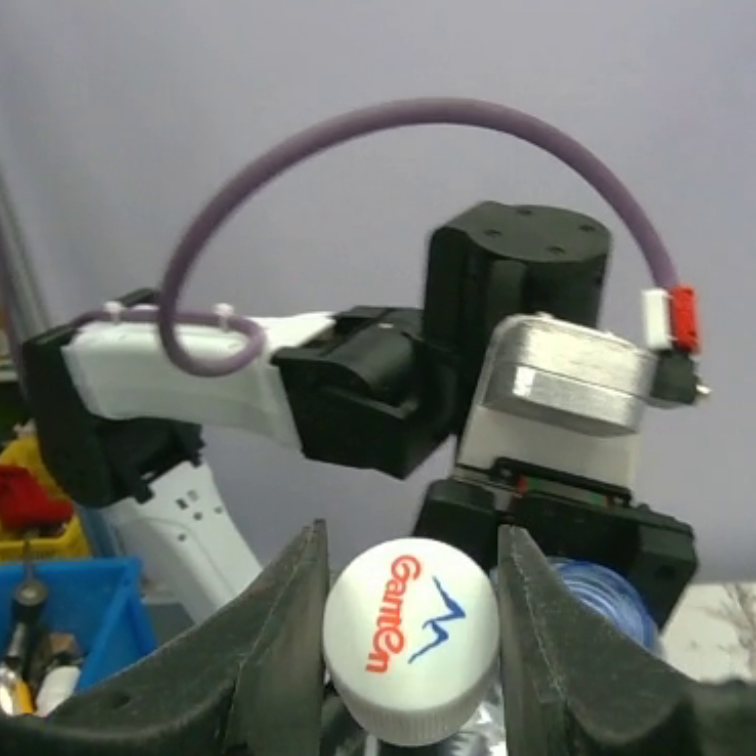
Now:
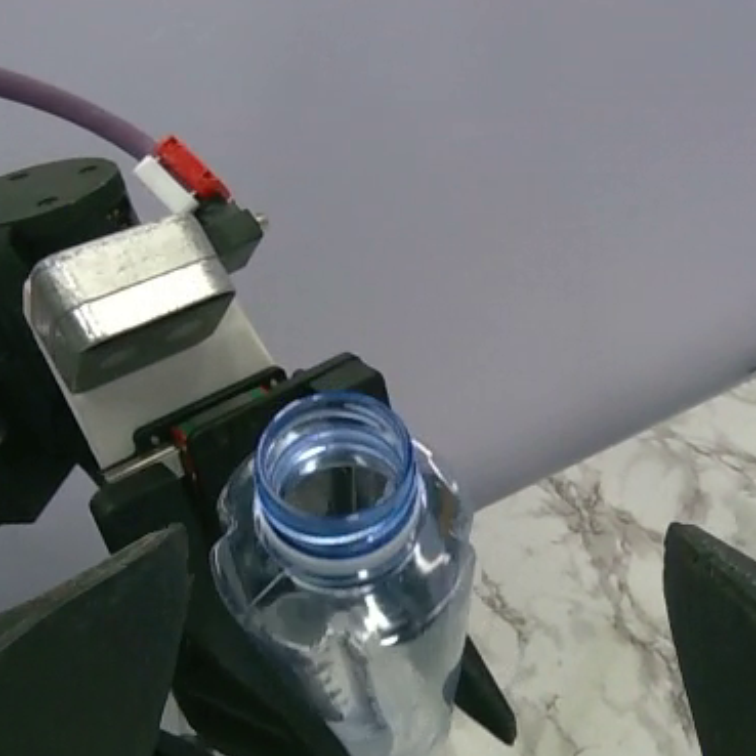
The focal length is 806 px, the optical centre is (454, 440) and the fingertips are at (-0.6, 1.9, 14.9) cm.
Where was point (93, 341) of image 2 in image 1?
[516, 395]
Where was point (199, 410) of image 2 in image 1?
[551, 478]
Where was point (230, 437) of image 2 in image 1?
[555, 514]
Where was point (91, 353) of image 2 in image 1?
[510, 399]
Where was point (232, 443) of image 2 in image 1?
[553, 519]
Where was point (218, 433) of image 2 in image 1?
[549, 505]
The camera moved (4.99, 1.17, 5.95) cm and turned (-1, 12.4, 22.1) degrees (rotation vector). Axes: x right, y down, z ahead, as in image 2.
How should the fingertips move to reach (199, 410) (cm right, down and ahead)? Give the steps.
Same point in image 1: (551, 478)
Lens distortion: small
Without the rotation = (551, 478) rotated by (1, -12.4, -22.1) degrees = (385, 458)
Parallax in x = 385 − 199 = 186 px
Pixels from centre = 385 − 454 = -69 px
Depth = (focal length × move right − pixels from centre × move ahead) ÷ parallax = (806 × 4.99 − (-69) × 5.95) ÷ 186 = (4021.94 − (-410.55)) ÷ 186 = 4432.49 ÷ 186 = 23.8 cm
Right of the camera = (x − centre x) × depth ÷ focal length = (199 − 454) × 23.8 ÷ 806 = -7.5 cm
Down from the camera = (y − centre y) × depth ÷ focal length = (410 − 440) × 23.8 ÷ 806 = -0.9 cm
From the fingertips = (right, down, depth) − fingertips = (-7.5, -0.9, 23.8) − (-0.6, 1.9, 14.9) = (-6.9, -2.8, 8.9) cm
Is that point where the fingertips would close? no
